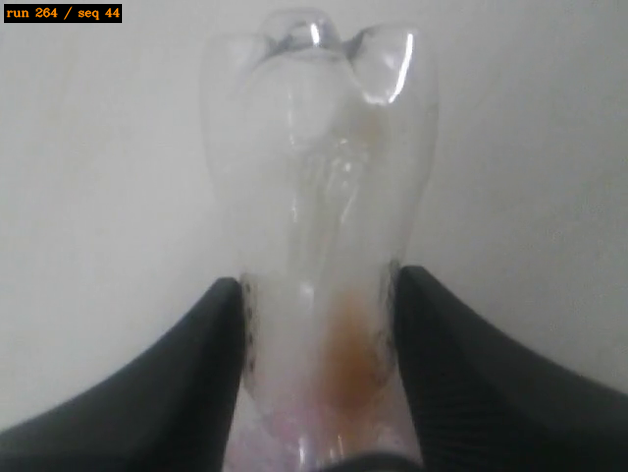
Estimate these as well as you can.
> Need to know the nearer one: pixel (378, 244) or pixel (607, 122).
Pixel (607, 122)
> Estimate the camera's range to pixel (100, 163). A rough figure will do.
23 centimeters
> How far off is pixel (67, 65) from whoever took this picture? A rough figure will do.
23 centimeters
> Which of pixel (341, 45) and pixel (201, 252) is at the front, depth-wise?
Pixel (341, 45)
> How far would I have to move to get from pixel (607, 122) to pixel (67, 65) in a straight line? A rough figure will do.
23 centimeters
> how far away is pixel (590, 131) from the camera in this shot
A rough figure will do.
14 centimeters
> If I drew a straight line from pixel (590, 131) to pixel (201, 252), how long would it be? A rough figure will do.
15 centimeters
